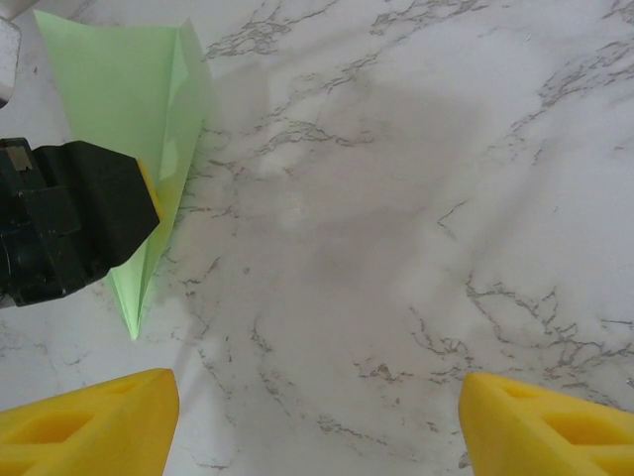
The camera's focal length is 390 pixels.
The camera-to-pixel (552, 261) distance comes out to 14 centimeters.
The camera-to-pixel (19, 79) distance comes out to 38 centimeters.
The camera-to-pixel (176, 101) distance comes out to 26 centimeters.
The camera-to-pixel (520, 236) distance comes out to 14 centimeters.
